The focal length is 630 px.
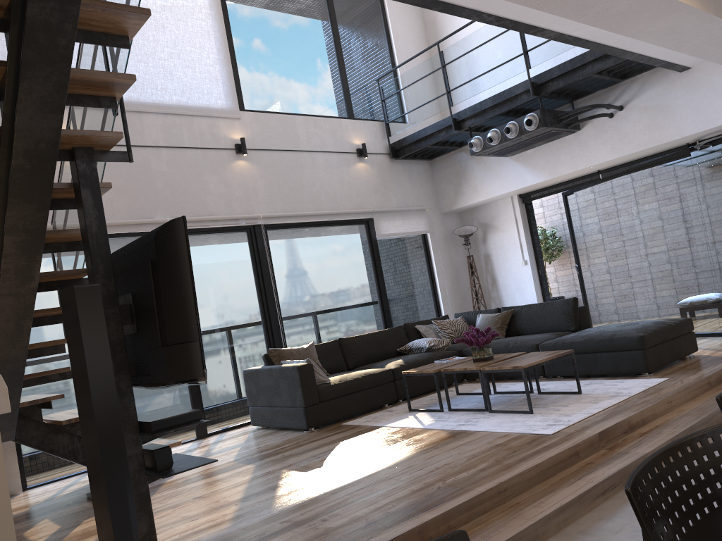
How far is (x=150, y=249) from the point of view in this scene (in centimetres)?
292

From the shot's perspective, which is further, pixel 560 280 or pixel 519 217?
pixel 560 280

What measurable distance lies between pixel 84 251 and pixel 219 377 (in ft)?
10.9

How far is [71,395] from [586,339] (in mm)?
4493

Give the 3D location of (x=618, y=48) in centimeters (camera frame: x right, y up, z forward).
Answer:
(208, 187, 505)

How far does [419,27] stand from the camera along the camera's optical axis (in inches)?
350

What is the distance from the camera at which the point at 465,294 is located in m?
8.66

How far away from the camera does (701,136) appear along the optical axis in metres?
6.23

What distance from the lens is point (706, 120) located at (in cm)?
592

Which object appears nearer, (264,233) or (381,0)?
(264,233)

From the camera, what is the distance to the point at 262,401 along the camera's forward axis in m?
5.83

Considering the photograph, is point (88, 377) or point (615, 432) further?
point (615, 432)

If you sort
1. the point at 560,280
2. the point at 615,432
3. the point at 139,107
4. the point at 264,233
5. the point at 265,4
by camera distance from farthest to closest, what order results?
the point at 560,280 → the point at 265,4 → the point at 264,233 → the point at 139,107 → the point at 615,432

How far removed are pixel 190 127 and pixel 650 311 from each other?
567 centimetres

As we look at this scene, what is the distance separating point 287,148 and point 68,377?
3.67 m

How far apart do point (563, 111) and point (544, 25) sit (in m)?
2.55

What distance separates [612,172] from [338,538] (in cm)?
584

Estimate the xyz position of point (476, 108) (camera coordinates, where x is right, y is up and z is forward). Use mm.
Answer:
(1296, 1936, 7030)

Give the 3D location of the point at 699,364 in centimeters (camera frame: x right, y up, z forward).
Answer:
(284, -71, 523)

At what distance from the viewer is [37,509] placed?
4274 mm

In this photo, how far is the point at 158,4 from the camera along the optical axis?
20.8ft

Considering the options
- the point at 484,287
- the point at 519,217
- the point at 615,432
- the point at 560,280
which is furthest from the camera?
the point at 560,280

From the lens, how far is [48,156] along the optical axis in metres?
2.73
